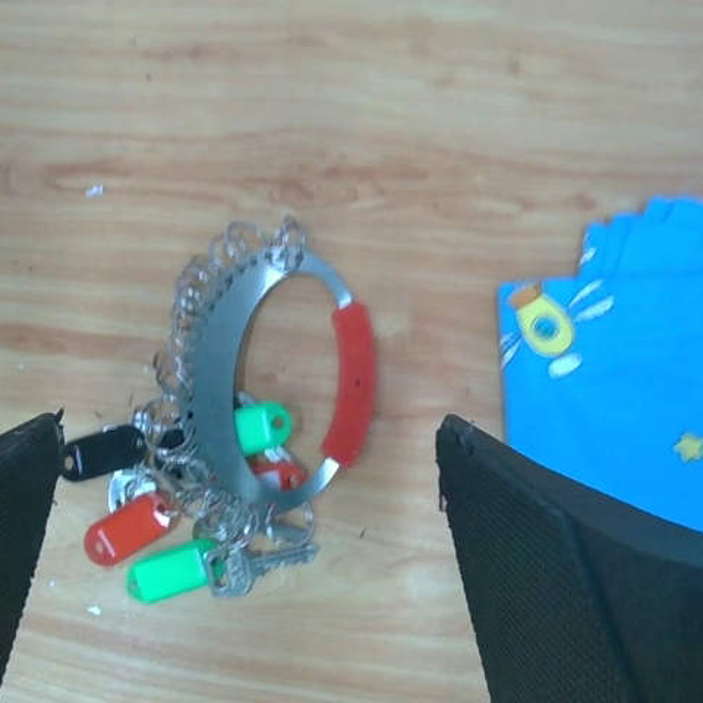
If a finger tracing straight across the picture must touch the red-capped key at (x=134, y=526) before the green-capped key at (x=262, y=421), does it start from the right or left?
A) left
B) right

A

For someone standing across from the camera and looking straight back at it, is the green-capped key at (x=262, y=421) to the left or right of the red-capped key at (x=134, y=526)?
A) left
B) right

A

